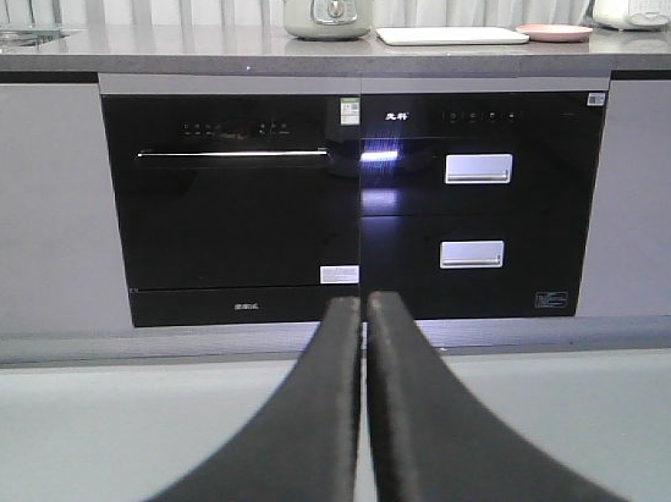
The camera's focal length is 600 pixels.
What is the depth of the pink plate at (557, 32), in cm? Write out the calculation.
True size ≈ 18.8 cm
Opposite edges: (516, 31), (589, 34)
Apparent size = √((589 - 516)² + (34 - 31)²) = 73 px
Distance from the camera = focal length × true size / apparent size = 600 × 18.8 / 73 = 154.5 cm
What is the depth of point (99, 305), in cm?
154.7
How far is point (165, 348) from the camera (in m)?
1.62
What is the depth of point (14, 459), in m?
1.30
